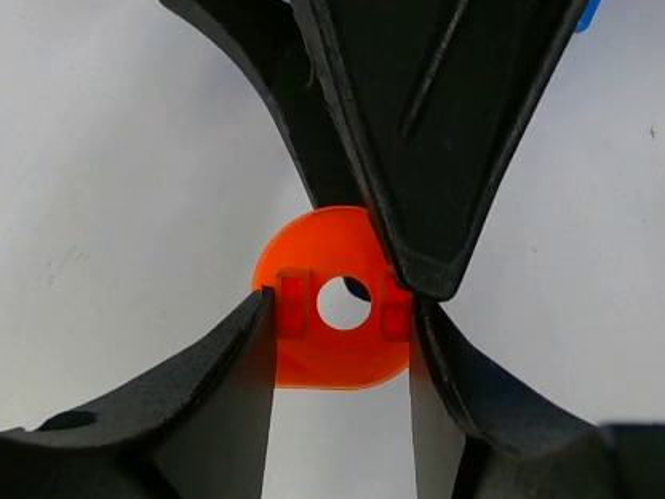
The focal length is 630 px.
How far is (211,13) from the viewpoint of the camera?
18.2cm

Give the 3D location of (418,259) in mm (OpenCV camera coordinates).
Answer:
(18, 2, 131)

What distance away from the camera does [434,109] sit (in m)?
0.133

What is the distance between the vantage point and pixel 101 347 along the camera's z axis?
0.358 meters

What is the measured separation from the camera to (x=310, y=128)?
18.1cm

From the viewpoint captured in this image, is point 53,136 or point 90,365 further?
point 53,136

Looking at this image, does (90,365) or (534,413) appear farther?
(90,365)

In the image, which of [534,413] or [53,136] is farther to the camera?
[53,136]

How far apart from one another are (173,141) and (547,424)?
35.4 cm

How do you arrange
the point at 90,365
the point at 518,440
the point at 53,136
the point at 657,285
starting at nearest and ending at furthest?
the point at 518,440 < the point at 90,365 < the point at 53,136 < the point at 657,285

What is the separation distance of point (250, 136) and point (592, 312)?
250 millimetres

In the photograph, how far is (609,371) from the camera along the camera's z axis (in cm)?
39.4

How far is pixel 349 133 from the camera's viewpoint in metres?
0.129

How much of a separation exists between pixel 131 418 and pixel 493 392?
4.8 cm

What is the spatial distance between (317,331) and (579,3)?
9.2 cm

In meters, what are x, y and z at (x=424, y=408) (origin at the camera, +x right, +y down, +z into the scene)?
(0.016, 0.027, 0.106)

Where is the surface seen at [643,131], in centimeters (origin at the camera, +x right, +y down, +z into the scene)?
(22.8, -8.6, 44.2)

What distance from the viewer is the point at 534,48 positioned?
0.438 feet

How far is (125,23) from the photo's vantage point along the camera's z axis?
40.8 cm

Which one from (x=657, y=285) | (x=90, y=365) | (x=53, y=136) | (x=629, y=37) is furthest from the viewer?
(x=629, y=37)

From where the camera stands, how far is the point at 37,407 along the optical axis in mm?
347

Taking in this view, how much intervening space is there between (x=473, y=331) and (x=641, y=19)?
28.8 cm
